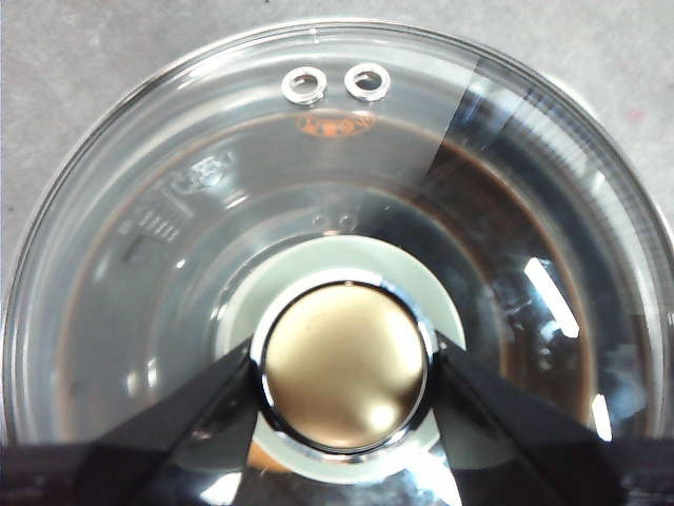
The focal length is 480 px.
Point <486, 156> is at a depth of 0.195 m.
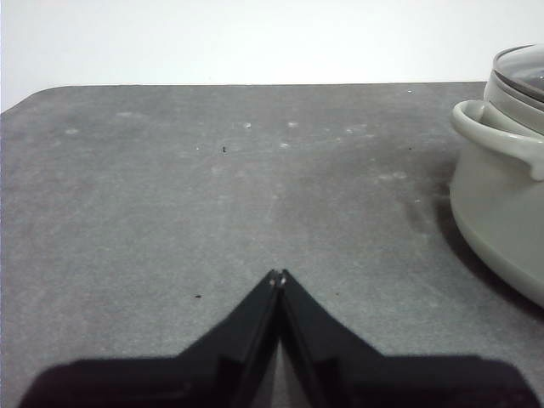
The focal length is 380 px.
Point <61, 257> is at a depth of 0.317 m.
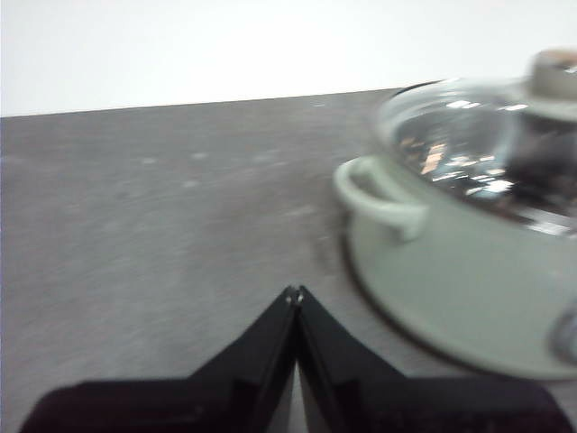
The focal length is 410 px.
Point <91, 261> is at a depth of 0.385 m.
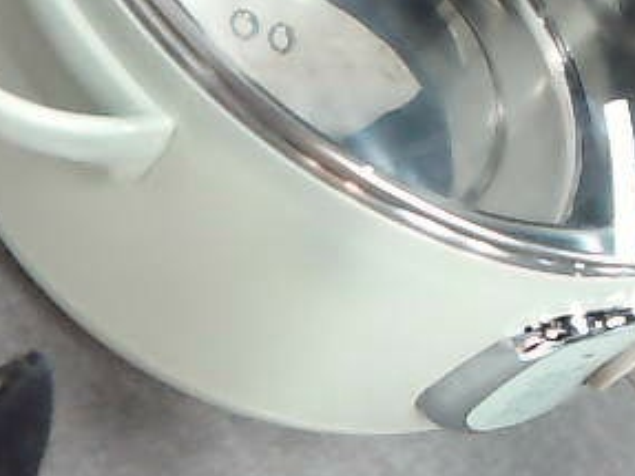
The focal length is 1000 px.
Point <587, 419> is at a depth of 0.376 m.
